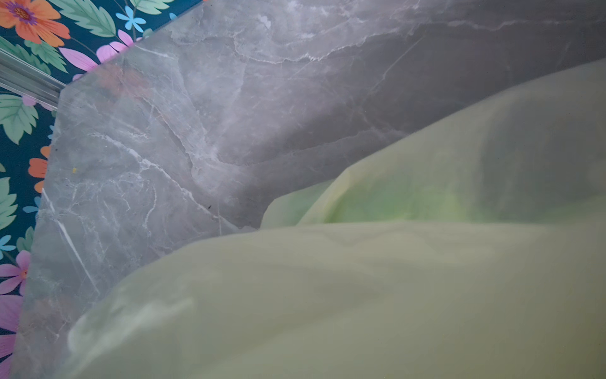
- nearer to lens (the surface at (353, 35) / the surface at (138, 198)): the surface at (353, 35)
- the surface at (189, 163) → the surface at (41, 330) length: 25.4 cm
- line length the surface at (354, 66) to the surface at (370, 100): 3.4 cm
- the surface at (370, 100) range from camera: 16.5 cm
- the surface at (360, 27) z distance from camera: 18.2 cm
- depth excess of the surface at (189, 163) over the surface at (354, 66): 4.0 cm
